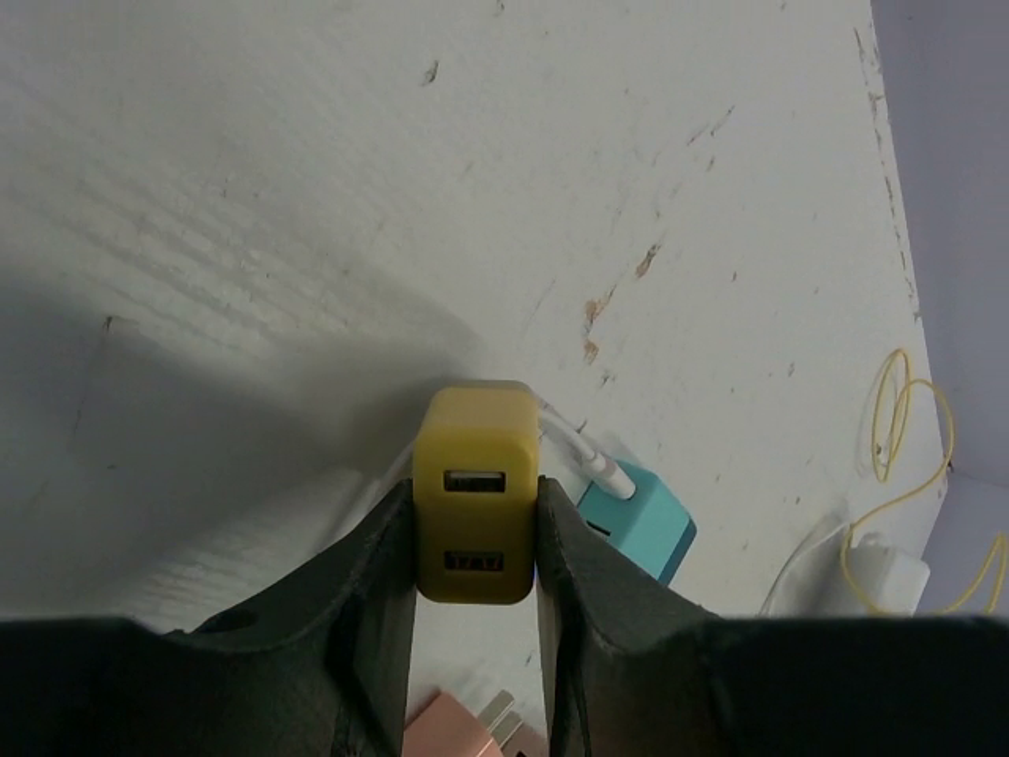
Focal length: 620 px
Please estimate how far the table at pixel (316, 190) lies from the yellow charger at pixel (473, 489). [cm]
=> 7.4 cm
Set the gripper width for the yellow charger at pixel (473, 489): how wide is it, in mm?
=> 25 mm
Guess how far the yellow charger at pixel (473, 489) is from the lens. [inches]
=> 4.8 in
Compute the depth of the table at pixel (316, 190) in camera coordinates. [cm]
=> 13.4 cm
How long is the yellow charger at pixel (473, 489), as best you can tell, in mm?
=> 49 mm
